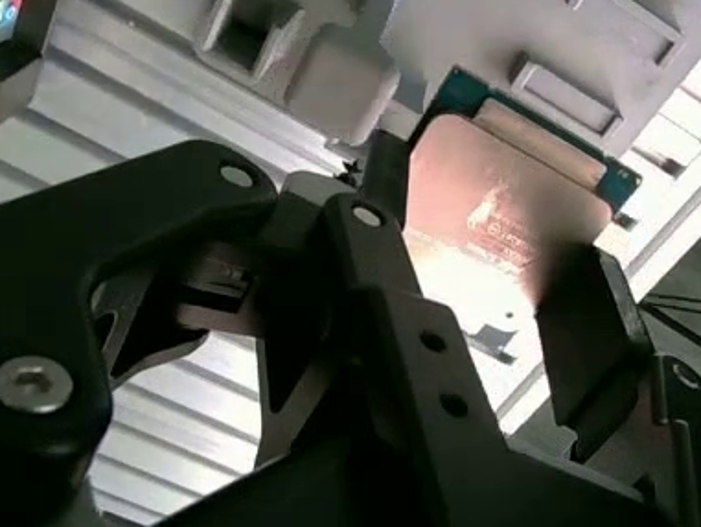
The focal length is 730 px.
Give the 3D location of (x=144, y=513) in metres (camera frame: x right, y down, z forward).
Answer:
(-0.160, 0.196, 0.591)

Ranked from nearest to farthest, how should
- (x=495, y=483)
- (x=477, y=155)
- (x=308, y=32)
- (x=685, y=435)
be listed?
(x=495, y=483), (x=685, y=435), (x=477, y=155), (x=308, y=32)

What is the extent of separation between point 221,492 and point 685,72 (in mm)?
348

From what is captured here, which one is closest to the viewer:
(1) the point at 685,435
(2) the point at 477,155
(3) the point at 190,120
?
(1) the point at 685,435

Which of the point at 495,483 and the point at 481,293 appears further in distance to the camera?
the point at 481,293

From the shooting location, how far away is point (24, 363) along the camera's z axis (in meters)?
0.068

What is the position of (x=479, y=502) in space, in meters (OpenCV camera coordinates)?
(0.012, 0.022, 0.066)

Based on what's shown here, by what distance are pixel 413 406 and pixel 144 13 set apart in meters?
0.348

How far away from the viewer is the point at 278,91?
1.250ft

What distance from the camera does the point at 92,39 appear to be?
1.265 feet

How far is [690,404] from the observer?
0.338ft

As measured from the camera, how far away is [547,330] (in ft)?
0.495

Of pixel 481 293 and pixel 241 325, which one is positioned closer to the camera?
pixel 241 325

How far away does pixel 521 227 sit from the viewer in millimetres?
146

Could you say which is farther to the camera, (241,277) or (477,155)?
(477,155)

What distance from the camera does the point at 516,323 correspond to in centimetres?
15.9

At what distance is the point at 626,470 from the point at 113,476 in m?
0.535

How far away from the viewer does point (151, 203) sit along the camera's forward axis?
0.309 ft

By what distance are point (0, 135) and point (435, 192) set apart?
0.352 m

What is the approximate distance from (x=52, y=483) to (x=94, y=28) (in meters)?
0.361

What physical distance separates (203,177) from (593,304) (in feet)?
0.258

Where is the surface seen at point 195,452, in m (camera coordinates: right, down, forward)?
(-0.111, 0.137, 0.545)

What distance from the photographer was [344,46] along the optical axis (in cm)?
22.3
